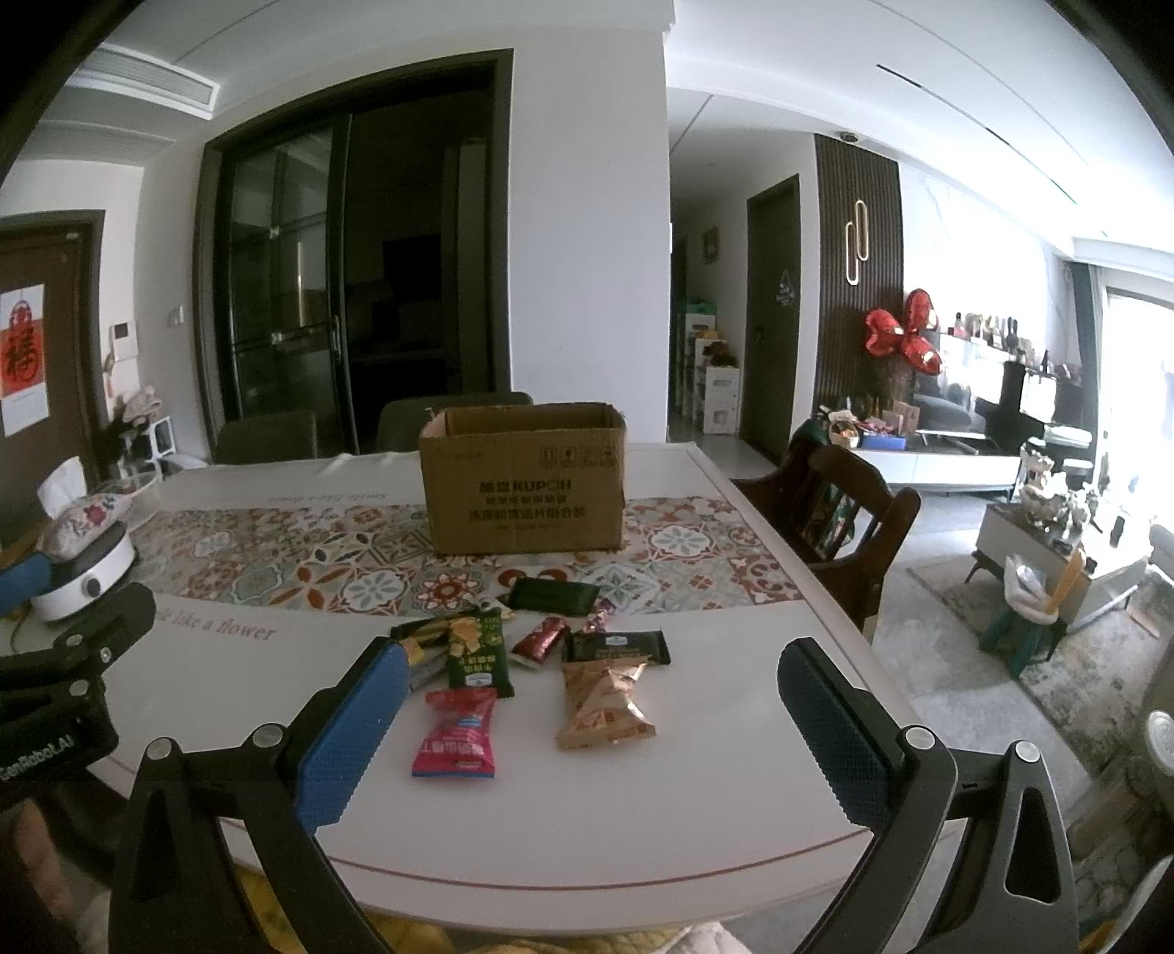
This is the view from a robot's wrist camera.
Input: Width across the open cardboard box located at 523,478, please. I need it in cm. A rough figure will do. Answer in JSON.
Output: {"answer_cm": 23}
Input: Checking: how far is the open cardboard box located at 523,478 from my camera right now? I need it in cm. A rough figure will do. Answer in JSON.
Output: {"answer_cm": 49}
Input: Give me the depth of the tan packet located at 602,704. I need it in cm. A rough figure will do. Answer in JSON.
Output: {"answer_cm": 29}
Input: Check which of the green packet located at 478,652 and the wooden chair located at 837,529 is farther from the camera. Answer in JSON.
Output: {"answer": "wooden chair"}
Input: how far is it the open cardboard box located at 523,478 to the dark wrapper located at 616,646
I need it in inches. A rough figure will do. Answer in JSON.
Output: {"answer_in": 9}
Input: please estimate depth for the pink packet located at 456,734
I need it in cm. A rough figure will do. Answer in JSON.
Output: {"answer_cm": 27}
